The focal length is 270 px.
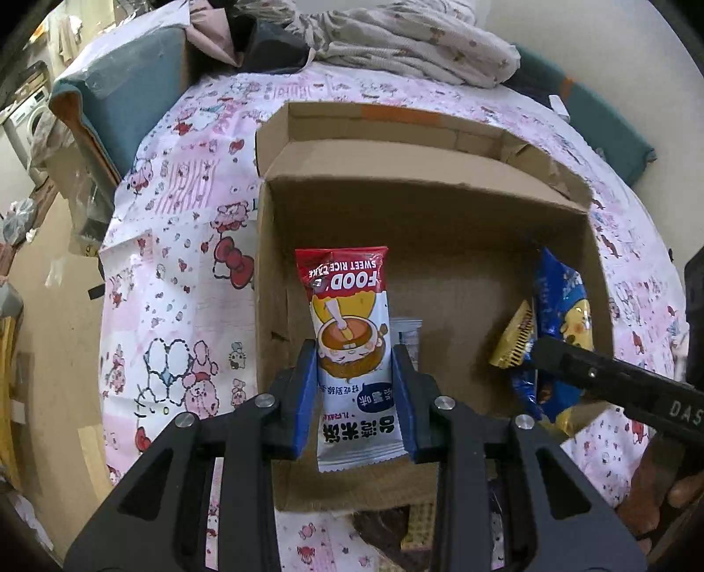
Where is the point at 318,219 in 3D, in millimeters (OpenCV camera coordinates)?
(-25, -44, 187)

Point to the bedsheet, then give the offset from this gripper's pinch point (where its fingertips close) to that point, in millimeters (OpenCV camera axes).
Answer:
(176,273), offset (-190, -44, 116)

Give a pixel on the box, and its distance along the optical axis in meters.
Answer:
(423,211), 0.187 meters

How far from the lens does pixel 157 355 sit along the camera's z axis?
204mm

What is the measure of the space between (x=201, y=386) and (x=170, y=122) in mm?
500

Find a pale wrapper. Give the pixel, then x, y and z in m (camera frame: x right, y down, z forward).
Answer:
(409, 335), at (0.047, 0.044, 0.222)

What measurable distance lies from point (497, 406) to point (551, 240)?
181 millimetres

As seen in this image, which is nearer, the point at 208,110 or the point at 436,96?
the point at 208,110

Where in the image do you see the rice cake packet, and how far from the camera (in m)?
(350,348), 0.111 m

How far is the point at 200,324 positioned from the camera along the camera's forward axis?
22.8 centimetres

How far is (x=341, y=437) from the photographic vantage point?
0.338ft

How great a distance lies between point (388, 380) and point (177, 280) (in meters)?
0.246

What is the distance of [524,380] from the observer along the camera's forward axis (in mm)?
204

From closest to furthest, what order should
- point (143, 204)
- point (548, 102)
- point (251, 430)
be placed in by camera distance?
point (251, 430), point (143, 204), point (548, 102)

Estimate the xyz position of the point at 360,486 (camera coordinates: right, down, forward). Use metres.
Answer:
(0.004, 0.121, 0.127)

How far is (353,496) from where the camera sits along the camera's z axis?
0.377 feet

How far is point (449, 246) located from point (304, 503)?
0.793 feet

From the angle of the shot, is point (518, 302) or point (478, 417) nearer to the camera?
point (478, 417)

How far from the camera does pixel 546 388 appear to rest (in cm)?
16.9

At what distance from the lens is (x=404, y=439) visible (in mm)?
77

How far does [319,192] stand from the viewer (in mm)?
157
